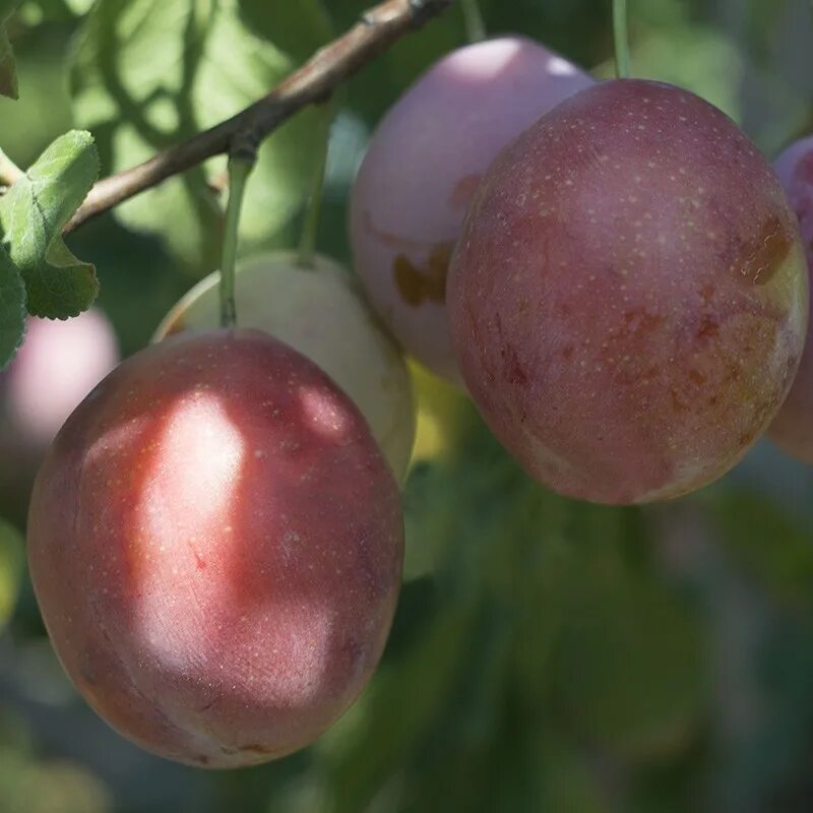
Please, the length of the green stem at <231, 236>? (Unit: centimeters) About 1.9 cm
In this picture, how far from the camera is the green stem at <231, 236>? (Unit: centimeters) About 23.6 cm
